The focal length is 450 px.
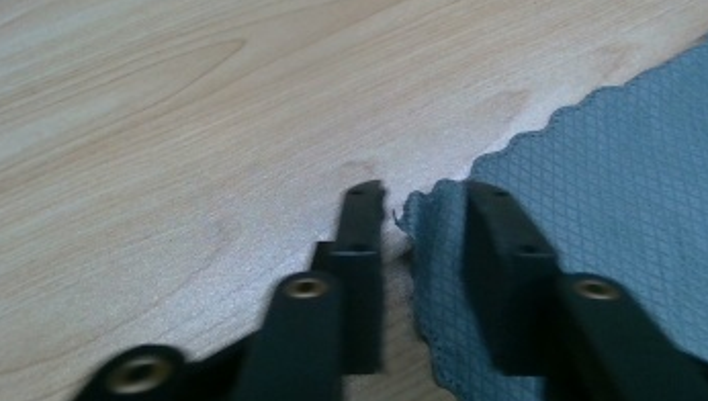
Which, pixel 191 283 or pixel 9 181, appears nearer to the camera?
pixel 191 283

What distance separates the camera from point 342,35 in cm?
14.6

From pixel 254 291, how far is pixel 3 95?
115 mm

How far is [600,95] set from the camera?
125 millimetres

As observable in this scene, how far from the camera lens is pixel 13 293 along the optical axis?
124mm

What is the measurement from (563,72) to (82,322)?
0.15 m

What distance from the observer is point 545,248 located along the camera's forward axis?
2.83 inches

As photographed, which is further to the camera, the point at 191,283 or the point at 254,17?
the point at 254,17

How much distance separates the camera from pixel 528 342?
0.239 ft

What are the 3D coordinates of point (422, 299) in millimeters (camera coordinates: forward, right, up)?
(91, 14, -20)

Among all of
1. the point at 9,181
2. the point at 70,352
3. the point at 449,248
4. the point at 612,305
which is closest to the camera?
the point at 612,305

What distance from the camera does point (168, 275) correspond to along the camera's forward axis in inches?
4.72

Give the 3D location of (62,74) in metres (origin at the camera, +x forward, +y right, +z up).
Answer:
(0.154, -0.098, 0.042)

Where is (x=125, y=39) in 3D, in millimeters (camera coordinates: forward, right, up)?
(158, -79, 56)

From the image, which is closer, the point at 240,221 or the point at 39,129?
the point at 240,221

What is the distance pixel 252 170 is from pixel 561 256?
8.7 centimetres

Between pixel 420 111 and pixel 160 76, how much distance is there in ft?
0.28

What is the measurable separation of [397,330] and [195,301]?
0.05 metres

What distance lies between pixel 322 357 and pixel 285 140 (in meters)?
0.09

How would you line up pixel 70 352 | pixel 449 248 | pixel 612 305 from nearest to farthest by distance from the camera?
pixel 612 305 < pixel 449 248 < pixel 70 352

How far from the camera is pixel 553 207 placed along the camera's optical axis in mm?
114

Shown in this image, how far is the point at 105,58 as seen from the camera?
0.15 meters

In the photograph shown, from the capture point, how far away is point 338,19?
15.0cm
